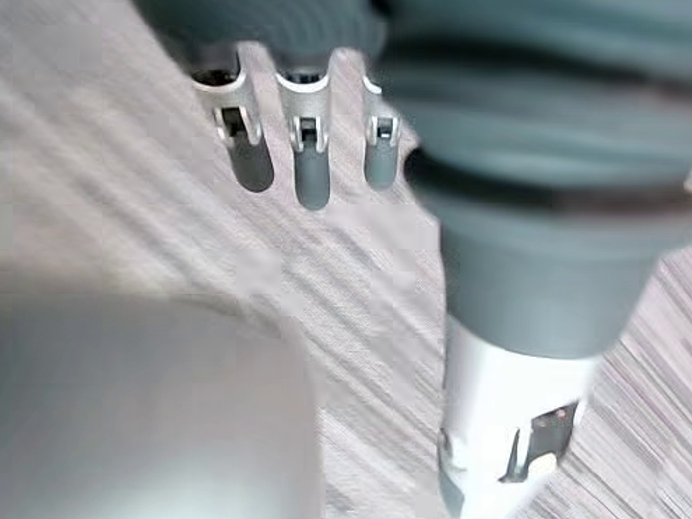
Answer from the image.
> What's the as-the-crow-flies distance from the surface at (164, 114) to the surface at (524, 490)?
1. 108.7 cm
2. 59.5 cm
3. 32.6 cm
2
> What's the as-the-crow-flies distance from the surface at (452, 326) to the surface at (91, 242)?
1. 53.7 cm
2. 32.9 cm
1
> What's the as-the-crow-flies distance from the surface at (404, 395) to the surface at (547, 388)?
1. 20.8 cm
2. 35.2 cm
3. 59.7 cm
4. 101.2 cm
3
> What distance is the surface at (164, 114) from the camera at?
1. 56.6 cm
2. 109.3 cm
1
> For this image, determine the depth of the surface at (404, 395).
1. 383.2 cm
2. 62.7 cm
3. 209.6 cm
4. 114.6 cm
2
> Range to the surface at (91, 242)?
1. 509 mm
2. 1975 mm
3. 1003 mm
1
